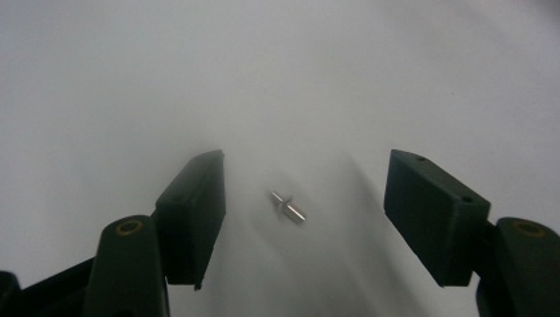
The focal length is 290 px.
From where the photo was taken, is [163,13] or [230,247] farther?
[163,13]

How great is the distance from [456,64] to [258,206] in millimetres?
115

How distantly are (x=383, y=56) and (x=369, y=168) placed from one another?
0.058 metres

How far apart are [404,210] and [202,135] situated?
3.54 inches

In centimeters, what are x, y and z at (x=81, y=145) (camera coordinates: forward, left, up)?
(13.4, 9.3, 0.6)

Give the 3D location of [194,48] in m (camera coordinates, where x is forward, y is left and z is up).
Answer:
(0.146, 0.043, 0.056)

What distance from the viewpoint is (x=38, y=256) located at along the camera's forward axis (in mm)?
121

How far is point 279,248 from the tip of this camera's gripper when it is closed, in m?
0.032

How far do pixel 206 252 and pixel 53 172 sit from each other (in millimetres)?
102

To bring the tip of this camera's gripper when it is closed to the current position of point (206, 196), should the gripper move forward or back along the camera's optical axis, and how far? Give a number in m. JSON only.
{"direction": "back", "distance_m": 0.033}

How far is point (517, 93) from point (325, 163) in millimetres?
93

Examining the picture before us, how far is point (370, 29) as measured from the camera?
5.70 inches

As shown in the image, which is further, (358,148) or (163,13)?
(163,13)

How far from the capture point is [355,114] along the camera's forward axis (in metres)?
0.131

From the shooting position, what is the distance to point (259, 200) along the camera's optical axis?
0.400 feet

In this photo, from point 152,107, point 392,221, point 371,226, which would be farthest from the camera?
point 152,107

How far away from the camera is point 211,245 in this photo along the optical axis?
8.2cm

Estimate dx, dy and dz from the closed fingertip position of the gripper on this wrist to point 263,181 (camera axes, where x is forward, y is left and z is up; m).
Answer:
(0.012, 0.016, -0.004)

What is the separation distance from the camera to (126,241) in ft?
0.203

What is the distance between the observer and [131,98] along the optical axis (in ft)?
0.457

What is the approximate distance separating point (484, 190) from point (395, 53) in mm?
74

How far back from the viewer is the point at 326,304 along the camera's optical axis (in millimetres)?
110

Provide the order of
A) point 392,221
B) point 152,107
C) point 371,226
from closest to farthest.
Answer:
point 392,221
point 371,226
point 152,107

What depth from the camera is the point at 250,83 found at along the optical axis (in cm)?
13.8

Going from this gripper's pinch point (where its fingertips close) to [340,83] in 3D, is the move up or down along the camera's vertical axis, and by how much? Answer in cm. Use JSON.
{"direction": "up", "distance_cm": 4.2}

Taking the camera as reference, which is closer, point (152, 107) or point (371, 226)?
point (371, 226)

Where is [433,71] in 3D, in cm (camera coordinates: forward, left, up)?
(13.6, -7.3, 4.1)
